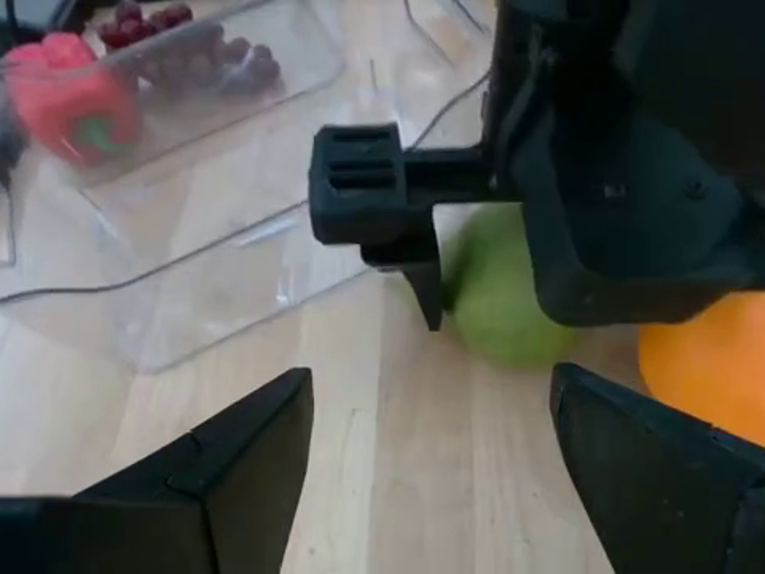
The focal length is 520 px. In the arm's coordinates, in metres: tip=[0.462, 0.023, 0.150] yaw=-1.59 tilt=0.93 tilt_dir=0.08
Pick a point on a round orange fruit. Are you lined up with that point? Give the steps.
Round orange fruit: at (753, 359)
Spot straight below the gripper: (448, 510)
Offset right in the image ≈ 0.113 m
Offset up in the image ≈ 0.036 m
Image right, in the arm's axes = (cos(yaw), sin(yaw)) = (cos(-1.59), sin(-1.59)) = (-0.019, -1.000)
Image up, in the arm's axes = (-sin(yaw), cos(yaw)) = (1.000, -0.019)
Move = offset right × image right + offset up × image up = 0.113 × (-0.019, -1.000) + 0.036 × (1.000, -0.019) = (0.034, -0.114) m
Target = tip + move = (0.462, 0.023) + (0.034, -0.114) = (0.496, -0.091) m
Distance to move = √(0.034² + (-0.114)²) = 0.119 m
Lined up (within 0.02 m)? 0.119 ≥ 0.02, so no
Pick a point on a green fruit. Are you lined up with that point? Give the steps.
Green fruit: at (498, 311)
Spot straight below the gripper: (448, 510)
Offset right in the image ≈ 0.027 m
Offset up in the image ≈ 0.067 m
Image right, in the arm's axes = (cos(yaw), sin(yaw)) = (cos(-1.59), sin(-1.59)) = (-0.019, -1.000)
Image up, in the arm's axes = (-sin(yaw), cos(yaw)) = (1.000, -0.019)
Move = offset right × image right + offset up × image up = 0.027 × (-0.019, -1.000) + 0.067 × (1.000, -0.019) = (0.066, -0.028) m
Target = tip + move = (0.462, 0.023) + (0.066, -0.028) = (0.528, -0.005) m
Distance to move = √(0.066² + (-0.028)²) = 0.072 m
Lined up (within 0.02 m)? 0.072 ≥ 0.02, so no
